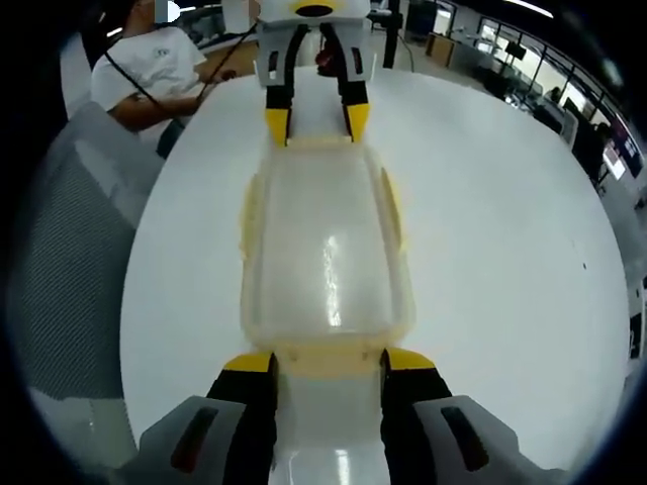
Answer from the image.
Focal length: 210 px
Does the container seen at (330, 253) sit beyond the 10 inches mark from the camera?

No.

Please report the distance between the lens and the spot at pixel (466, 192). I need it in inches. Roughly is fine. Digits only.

7

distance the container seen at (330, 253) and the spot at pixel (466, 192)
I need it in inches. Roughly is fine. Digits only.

6

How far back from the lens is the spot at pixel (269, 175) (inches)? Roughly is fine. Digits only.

7

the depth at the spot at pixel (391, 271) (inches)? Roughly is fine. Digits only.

5

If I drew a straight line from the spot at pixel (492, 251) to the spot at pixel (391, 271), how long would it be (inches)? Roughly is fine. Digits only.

4

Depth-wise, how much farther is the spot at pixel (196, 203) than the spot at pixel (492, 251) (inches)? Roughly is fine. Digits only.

1

